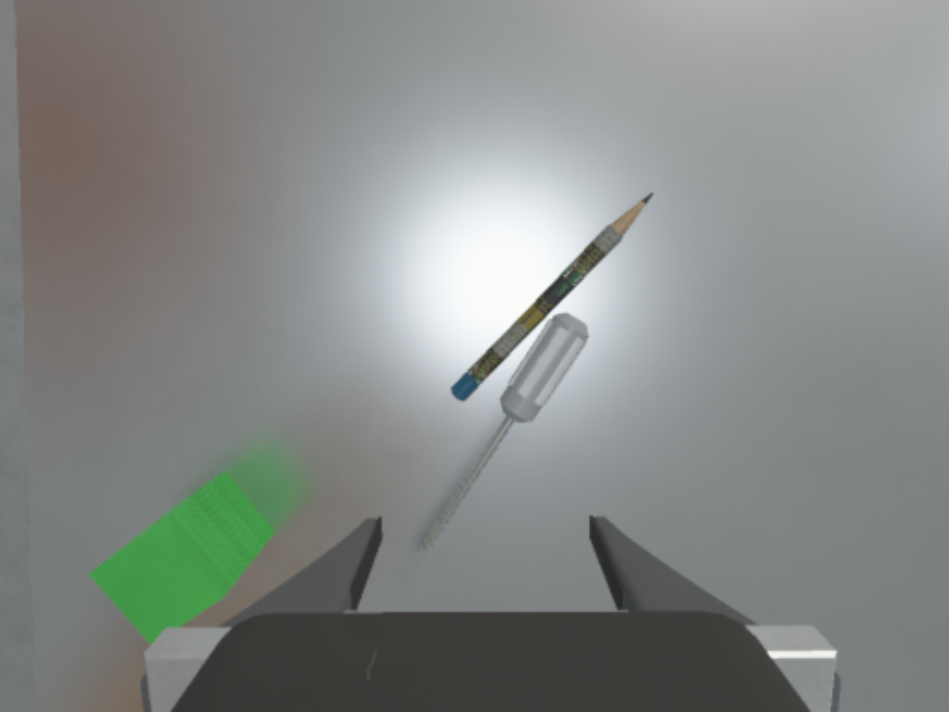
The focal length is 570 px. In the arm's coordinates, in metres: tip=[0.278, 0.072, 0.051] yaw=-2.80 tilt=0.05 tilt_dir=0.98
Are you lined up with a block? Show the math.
Block: at (184, 559)
Spot straight below the gripper: (493, 416)
Gap right in the image: about -0.100 m
Gap up in the image: about -0.036 m
Image right, in the arm's axes = (cos(yaw), sin(yaw)) = (cos(-2.80), sin(-2.80)) = (-0.942, -0.335)
Image up, in the arm's axes = (-sin(yaw), cos(yaw)) = (0.335, -0.942)
Move = gap right * image right + gap up * image up = -0.100 * (-0.942, -0.335) + (-0.036) * (0.335, -0.942) = (0.082, 0.067) m
Goal = tip + move = (0.278, 0.072) + (0.082, 0.067) = (0.360, 0.139) m
Distance to move = sqrt(0.082^2 + 0.067^2) = 0.106 m
Lined up (within 0.02 m)? 0.106 >= 0.02, so no
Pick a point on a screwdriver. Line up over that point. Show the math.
Screwdriver: at (523, 399)
Spot straight below the gripper: (493, 416)
Gap right in the image: about 0.010 m
Gap up in the image: about 0.011 m
Image right, in the arm's axes = (cos(yaw), sin(yaw)) = (cos(-2.80), sin(-2.80)) = (-0.942, -0.335)
Image up, in the arm's axes = (-sin(yaw), cos(yaw)) = (0.335, -0.942)
Move = gap right * image right + gap up * image up = 0.010 * (-0.942, -0.335) + 0.011 * (0.335, -0.942) = (-0.006, -0.014) m
Goal = tip + move = (0.278, 0.072) + (-0.006, -0.014) = (0.272, 0.058) m
Distance to move = sqrt((-0.006)^2 + (-0.014)^2) = 0.015 m
Already lined up (within 0.02 m)? 0.015 < 0.02, so yes
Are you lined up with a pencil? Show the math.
Pencil: at (545, 303)
Spot straight below the gripper: (493, 416)
Gap right in the image: about 0.019 m
Gap up in the image: about 0.043 m
Image right, in the arm's axes = (cos(yaw), sin(yaw)) = (cos(-2.80), sin(-2.80)) = (-0.942, -0.335)
Image up, in the arm's axes = (-sin(yaw), cos(yaw)) = (0.335, -0.942)
Move = gap right * image right + gap up * image up = 0.019 * (-0.942, -0.335) + 0.043 * (0.335, -0.942) = (-0.003, -0.047) m
Goal = tip + move = (0.278, 0.072) + (-0.003, -0.047) = (0.275, 0.025) m
Distance to move = sqrt((-0.003)^2 + (-0.047)^2) = 0.047 m
Lined up (within 0.02 m)? 0.047 >= 0.02, so no
